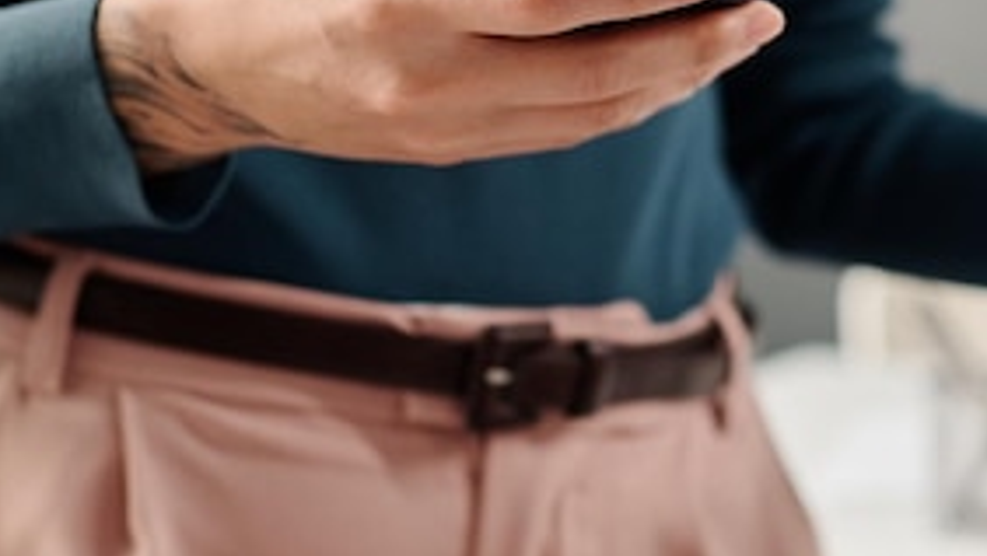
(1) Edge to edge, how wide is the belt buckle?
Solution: Around 0.05 m, I'd say.
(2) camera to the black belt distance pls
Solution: Roughly 1.22 m from the viewpoint.
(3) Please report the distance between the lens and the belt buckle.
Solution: Estimated at 1.24 m.
